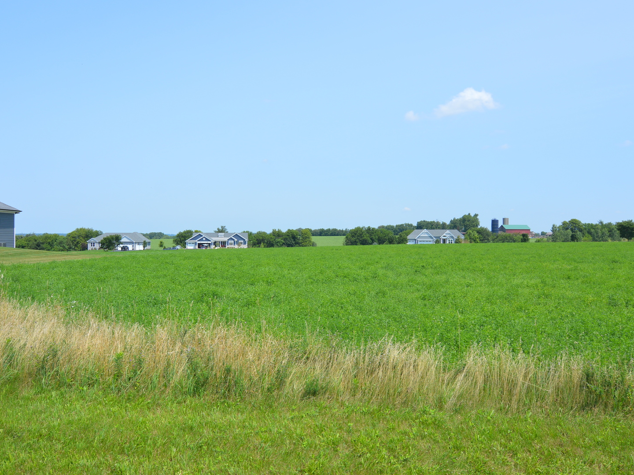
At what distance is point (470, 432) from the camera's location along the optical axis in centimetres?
467

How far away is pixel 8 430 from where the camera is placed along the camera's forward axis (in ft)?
14.2

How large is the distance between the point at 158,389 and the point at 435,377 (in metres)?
4.33

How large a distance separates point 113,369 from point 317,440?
3738 mm

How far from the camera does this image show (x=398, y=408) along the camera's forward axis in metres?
5.48

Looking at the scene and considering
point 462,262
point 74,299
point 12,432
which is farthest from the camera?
point 462,262

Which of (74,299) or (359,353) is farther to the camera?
(74,299)

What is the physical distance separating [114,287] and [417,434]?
15.6 metres

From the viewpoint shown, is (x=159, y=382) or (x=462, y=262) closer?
(x=159, y=382)

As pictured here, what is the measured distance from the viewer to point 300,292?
1587 cm

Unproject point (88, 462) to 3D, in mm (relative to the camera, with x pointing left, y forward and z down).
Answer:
(2275, 3782, 2251)

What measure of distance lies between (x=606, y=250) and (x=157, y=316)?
1602 inches

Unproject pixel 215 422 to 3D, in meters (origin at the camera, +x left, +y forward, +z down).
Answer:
(1.25, 4.68, 2.26)

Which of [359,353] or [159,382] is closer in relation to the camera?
[159,382]

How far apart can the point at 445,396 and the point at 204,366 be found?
148 inches

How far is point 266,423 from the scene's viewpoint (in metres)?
4.72

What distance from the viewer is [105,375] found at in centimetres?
607

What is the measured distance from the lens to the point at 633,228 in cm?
7918

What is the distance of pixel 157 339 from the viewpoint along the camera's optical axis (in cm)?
682

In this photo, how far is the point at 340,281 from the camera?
755 inches

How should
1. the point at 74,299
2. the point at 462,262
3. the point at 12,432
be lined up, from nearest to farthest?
1. the point at 12,432
2. the point at 74,299
3. the point at 462,262

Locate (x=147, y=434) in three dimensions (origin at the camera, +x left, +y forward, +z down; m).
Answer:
(1.92, 4.33, 2.24)

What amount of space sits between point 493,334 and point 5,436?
9690mm
